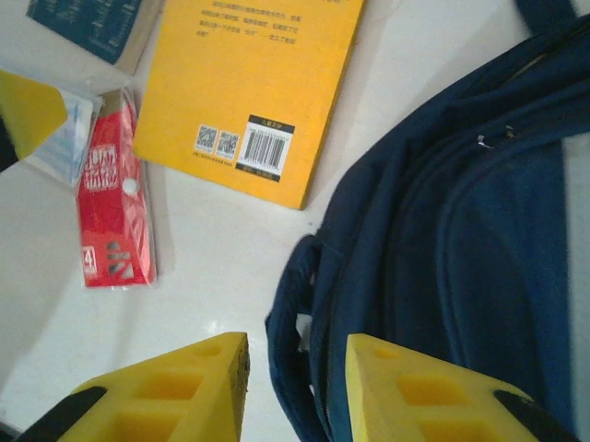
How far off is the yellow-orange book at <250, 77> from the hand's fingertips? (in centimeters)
about 19.9 centimeters

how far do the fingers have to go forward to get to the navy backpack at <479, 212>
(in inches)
about 2.6 inches

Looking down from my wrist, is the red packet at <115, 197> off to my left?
yes

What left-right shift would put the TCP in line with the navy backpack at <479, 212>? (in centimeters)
right 7.5 centimeters

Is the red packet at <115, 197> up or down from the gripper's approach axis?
down

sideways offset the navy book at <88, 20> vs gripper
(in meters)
left 0.170 meters

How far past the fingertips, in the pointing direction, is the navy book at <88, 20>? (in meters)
about 0.260 meters

